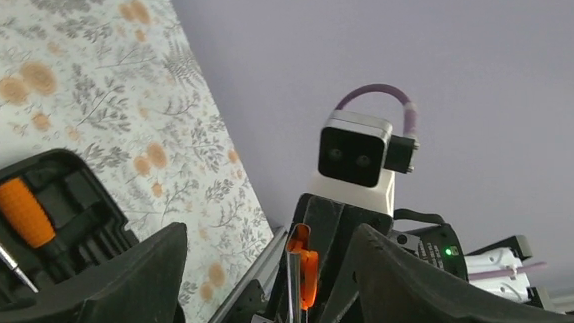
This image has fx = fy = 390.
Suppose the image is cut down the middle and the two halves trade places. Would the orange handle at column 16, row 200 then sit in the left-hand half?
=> no
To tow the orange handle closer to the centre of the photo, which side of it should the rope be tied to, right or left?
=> right
